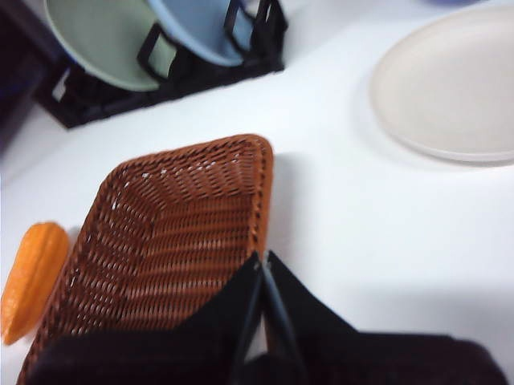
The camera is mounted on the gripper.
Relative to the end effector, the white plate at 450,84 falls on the right.
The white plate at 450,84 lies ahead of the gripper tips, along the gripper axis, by 275 mm.
